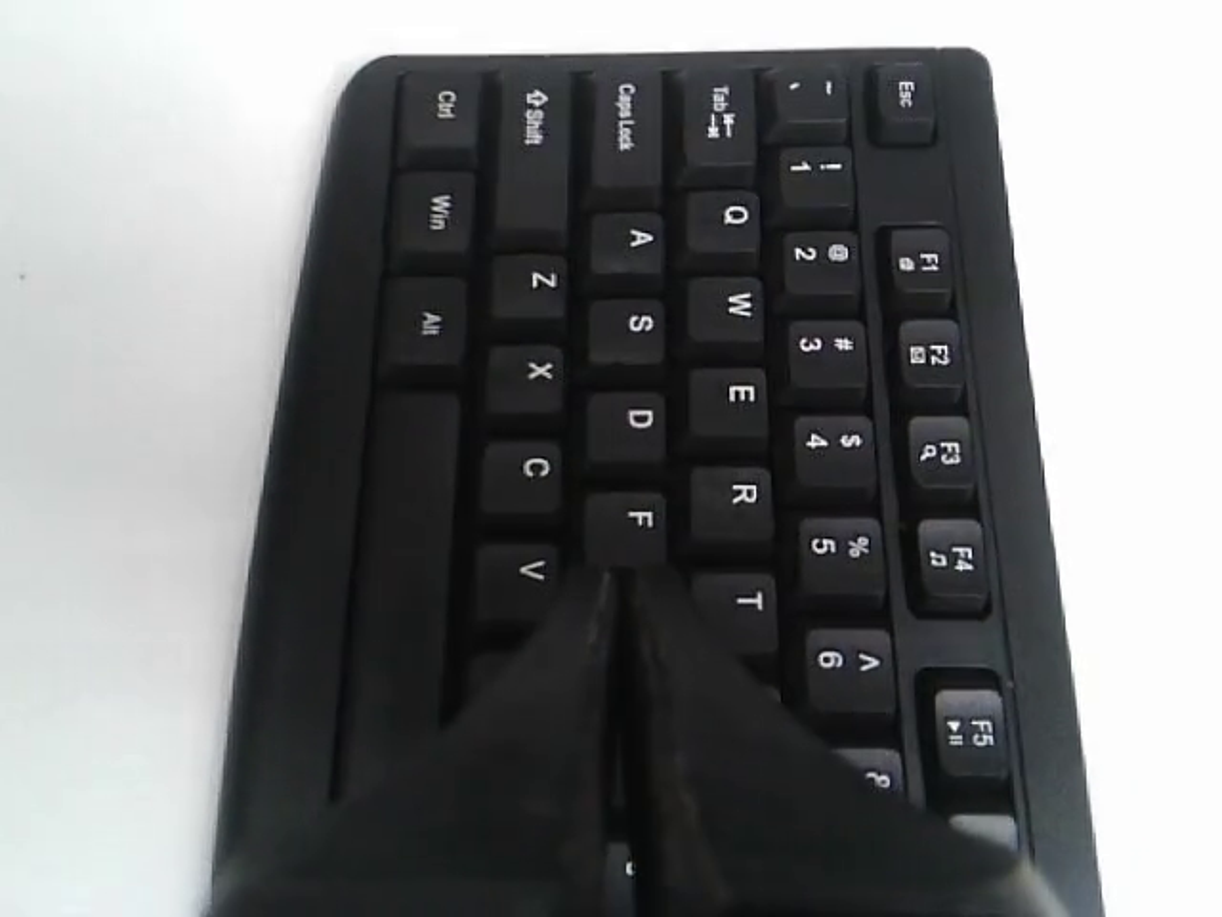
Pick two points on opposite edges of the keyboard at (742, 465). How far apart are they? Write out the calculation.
Real span ≈ 14.2 cm
Edges: (273, 436), (1041, 484)
Apparent span = √((1041 - 273)² + (484 - 436)²) = 769 px
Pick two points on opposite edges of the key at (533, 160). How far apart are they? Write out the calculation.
Real span ≈ 1.4 cm
Edges: (496, 160), (567, 161)
Apparent span = √((567 - 496)² + (161 - 160)²) = 71 px
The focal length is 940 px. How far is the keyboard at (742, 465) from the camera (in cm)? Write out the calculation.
Depth = focal length × real span / apparent span = 940 × 14.2 / 769 = 17.4 cm
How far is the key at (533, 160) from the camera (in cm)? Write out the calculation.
Depth = focal length × real span / apparent span = 940 × 1.4 / 71 = 18.5 cm
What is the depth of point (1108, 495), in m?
0.19
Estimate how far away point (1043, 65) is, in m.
0.22
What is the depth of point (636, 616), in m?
0.10
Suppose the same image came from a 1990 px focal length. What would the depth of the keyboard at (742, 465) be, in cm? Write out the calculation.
Depth = focal length × real span / apparent span = 1990 × 14.2 / 769 = 36.7 cm
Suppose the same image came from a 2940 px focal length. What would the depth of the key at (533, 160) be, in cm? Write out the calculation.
Depth = focal length × real span / apparent span = 2940 × 1.4 / 71 = 58.0 cm
